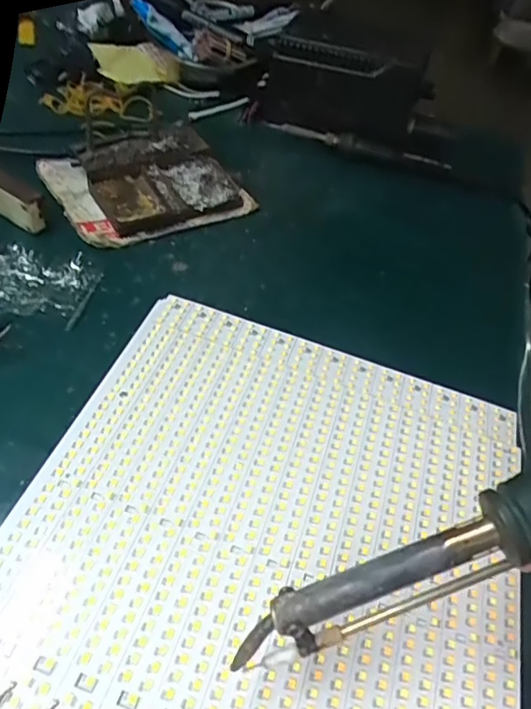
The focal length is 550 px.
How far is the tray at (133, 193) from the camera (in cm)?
45.6
